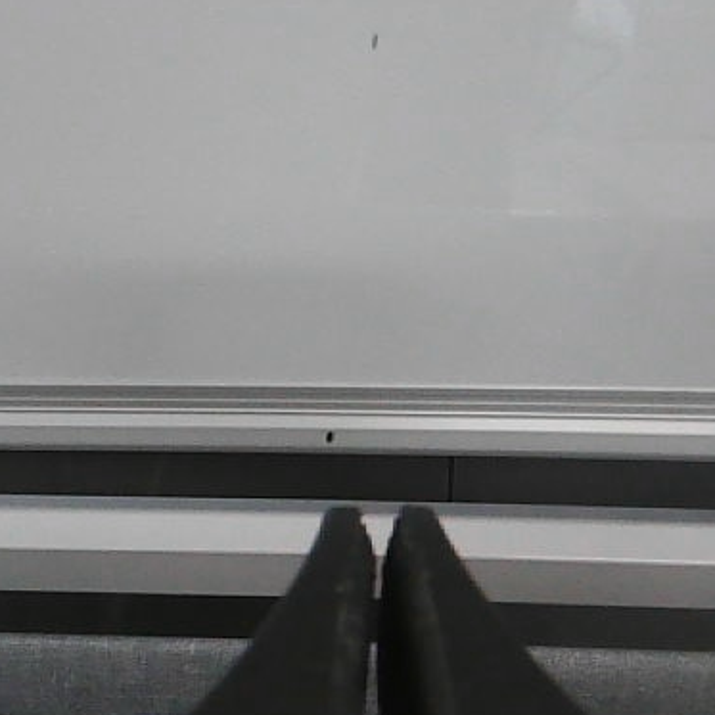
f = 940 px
For a straight-on approach to the whiteboard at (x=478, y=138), what lateral and vertical repositioning does the gripper need first?
=> 0.8 inches right, 1.5 inches up.
Quick one: depth of the whiteboard?
=> 7.3 inches.
